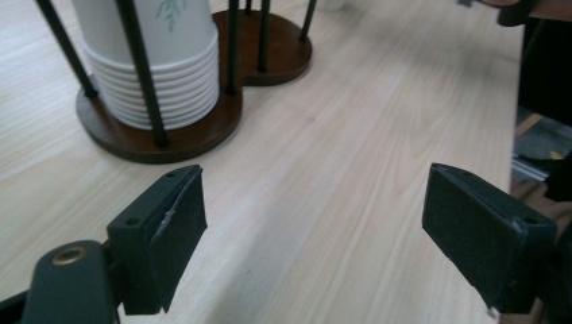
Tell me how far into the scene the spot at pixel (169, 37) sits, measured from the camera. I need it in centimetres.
About 14.1 cm.
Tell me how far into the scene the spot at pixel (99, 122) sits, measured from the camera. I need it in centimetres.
About 17.9 cm.
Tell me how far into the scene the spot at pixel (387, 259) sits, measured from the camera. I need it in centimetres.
About 16.5 cm.
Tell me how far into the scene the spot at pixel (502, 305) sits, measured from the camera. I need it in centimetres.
About 6.7 cm.
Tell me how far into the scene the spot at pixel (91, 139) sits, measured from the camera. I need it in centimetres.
About 18.4 cm.
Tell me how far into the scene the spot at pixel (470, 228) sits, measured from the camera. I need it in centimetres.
About 7.6 cm.
